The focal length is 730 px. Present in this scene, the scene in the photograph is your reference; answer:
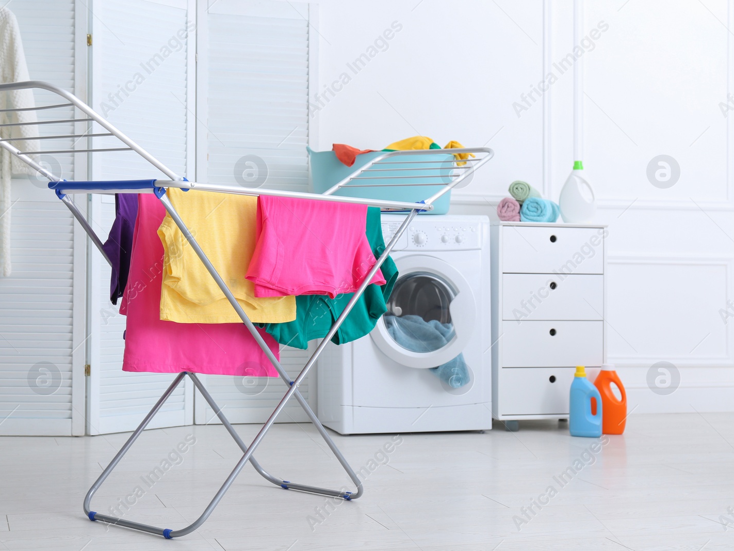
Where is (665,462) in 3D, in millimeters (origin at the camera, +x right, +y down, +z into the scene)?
(1062, 664, 2622)

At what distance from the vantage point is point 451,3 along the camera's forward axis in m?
3.67

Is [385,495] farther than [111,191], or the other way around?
[385,495]

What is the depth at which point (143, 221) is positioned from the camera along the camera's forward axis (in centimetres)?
170

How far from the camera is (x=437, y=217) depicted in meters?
3.16

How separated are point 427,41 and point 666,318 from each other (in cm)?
191

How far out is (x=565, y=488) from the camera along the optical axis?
7.24 ft

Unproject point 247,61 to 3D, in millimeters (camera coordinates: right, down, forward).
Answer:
(-556, -994, 3387)

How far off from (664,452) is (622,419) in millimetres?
370

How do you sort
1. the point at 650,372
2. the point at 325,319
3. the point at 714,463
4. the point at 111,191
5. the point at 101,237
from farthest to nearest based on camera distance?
the point at 650,372 → the point at 101,237 → the point at 714,463 → the point at 325,319 → the point at 111,191

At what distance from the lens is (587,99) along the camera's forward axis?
3.85 m

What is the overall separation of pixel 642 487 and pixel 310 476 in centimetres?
103

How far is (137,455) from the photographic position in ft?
8.64

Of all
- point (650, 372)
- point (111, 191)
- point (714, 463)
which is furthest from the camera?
point (650, 372)

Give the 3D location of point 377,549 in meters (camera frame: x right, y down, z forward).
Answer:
(0.02, 0.61, 1.64)

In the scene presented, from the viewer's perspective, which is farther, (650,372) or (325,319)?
(650,372)

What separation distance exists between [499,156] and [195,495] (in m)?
2.35

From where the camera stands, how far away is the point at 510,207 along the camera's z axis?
10.9 feet

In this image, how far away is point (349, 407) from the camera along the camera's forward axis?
3.09 metres

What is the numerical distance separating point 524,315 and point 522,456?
2.44 feet

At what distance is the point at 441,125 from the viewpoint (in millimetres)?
3659

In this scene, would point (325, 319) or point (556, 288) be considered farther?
point (556, 288)

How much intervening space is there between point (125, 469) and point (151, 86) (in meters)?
1.65
